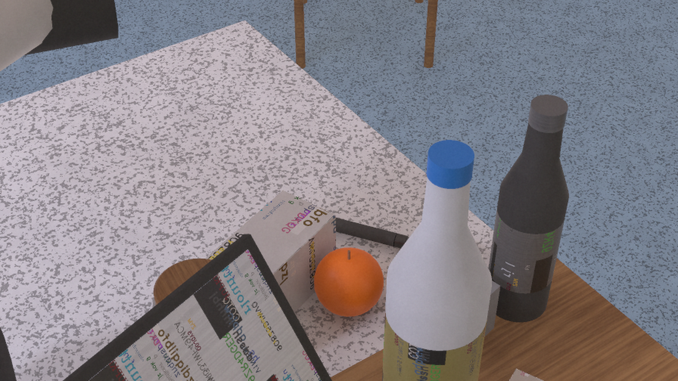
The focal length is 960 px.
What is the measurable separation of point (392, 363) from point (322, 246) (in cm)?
20.9

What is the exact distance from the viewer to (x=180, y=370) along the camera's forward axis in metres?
0.684

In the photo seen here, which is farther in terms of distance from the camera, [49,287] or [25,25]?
[49,287]

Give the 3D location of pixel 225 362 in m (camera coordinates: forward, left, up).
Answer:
(0.710, 0.083, -0.127)

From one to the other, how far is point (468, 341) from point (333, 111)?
52.4cm

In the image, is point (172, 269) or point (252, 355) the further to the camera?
point (172, 269)

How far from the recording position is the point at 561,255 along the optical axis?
2.263 meters

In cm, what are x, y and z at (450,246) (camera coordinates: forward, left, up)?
(65.5, -7.6, -3.8)

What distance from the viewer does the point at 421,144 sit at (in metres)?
2.583

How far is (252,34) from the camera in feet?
4.270

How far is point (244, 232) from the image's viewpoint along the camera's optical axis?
0.895 meters

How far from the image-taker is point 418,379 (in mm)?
720

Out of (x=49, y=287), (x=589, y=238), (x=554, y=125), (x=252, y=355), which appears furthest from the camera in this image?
(x=589, y=238)

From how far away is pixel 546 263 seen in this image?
2.842 feet

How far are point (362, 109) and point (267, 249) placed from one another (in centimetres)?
185.1

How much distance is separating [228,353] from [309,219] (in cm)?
22.4

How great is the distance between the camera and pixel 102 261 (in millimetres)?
974
